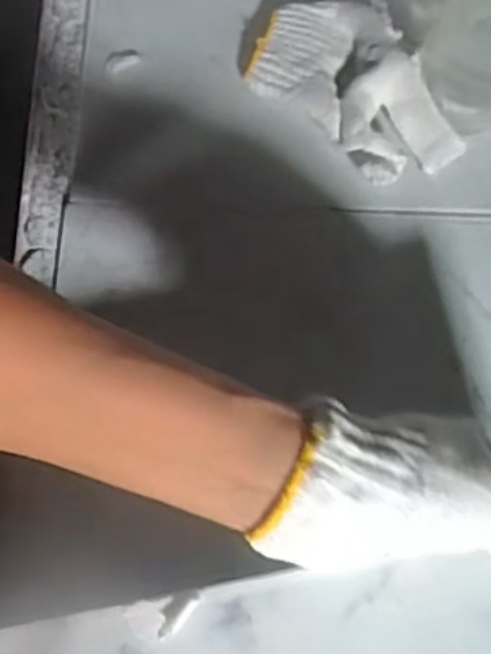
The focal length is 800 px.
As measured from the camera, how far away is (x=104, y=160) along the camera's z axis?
1.746ft

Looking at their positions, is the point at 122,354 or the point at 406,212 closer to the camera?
the point at 122,354

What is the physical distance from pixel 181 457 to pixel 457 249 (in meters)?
0.295

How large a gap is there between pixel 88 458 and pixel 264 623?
9.2 cm

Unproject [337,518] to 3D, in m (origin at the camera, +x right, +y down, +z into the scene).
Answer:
(0.032, 0.067, 0.276)

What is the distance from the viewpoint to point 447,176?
1.744ft

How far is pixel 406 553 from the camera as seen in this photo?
0.947 feet

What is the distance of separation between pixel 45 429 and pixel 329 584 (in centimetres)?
12.4

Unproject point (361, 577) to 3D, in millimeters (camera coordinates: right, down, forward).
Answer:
(44, 97, 303)

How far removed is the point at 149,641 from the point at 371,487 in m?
0.104

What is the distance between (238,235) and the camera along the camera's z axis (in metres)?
0.507

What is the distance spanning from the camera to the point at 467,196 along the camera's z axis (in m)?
0.529

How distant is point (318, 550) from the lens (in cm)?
29.2

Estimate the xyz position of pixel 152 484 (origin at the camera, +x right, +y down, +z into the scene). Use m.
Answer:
(-0.035, 0.060, 0.293)

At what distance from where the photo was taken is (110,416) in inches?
11.11

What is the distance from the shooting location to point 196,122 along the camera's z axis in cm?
53.2

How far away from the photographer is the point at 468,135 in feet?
1.758

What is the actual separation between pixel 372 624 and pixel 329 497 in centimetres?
6.3
